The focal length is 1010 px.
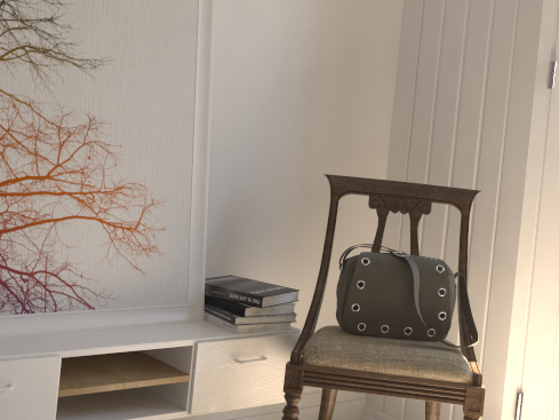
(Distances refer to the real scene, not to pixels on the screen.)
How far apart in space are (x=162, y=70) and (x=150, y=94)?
8 centimetres

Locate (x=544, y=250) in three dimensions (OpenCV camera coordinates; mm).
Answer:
(821, 123, 3122)

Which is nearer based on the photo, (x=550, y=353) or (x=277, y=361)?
(x=277, y=361)

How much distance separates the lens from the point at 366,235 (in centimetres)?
356

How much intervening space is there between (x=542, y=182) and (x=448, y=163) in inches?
14.2

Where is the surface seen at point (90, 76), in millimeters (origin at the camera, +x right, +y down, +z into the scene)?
(-510, -362, 2726)

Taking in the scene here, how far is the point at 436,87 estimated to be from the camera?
3404 millimetres

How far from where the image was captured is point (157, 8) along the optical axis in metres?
2.85

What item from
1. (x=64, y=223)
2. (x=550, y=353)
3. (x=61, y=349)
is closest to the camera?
(x=61, y=349)

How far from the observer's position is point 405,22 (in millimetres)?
3513

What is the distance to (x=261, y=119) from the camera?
126 inches

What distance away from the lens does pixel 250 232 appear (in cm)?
325

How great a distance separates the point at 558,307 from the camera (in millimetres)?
3136

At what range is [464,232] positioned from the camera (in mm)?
3048

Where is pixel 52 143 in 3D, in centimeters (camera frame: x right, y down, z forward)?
(-60, -18, 267)

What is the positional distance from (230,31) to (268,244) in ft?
2.30

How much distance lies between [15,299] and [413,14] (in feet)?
5.54

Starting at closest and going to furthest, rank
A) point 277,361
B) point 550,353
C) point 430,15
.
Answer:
point 277,361 → point 550,353 → point 430,15

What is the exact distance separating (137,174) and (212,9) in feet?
1.78

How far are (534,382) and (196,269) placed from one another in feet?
3.65

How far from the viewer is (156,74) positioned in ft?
9.36

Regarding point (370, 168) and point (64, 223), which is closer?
point (64, 223)

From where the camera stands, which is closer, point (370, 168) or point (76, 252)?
point (76, 252)
